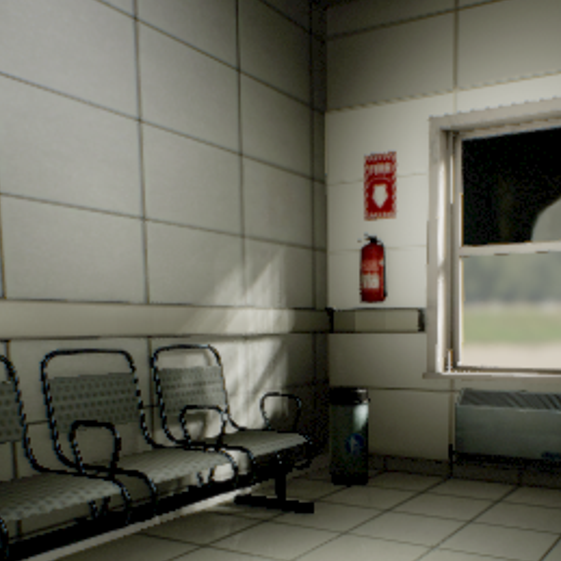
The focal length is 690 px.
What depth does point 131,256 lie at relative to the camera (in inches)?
147

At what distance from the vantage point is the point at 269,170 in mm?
4763

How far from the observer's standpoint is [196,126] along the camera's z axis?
4.21 meters

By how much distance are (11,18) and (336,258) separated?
2630 millimetres

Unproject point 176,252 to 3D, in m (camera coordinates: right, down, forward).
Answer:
(-0.54, -0.11, 4.00)

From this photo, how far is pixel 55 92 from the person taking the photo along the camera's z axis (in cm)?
346

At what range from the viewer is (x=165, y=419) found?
3678mm

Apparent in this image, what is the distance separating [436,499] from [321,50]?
328cm

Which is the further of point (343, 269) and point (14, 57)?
point (343, 269)

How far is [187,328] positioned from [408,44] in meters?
2.54

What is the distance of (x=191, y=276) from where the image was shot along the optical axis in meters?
4.09

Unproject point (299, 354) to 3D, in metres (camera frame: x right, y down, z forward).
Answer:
(0.16, 0.55, 4.94)

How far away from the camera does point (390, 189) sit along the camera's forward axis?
197 inches

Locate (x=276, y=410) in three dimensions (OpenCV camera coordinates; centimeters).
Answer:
(-1, 90, 466)

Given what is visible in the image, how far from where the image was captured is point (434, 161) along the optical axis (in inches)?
190

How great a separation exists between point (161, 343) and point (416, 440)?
202cm

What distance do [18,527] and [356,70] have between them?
376 centimetres

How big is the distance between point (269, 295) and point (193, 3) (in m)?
1.70

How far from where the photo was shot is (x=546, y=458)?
411 cm
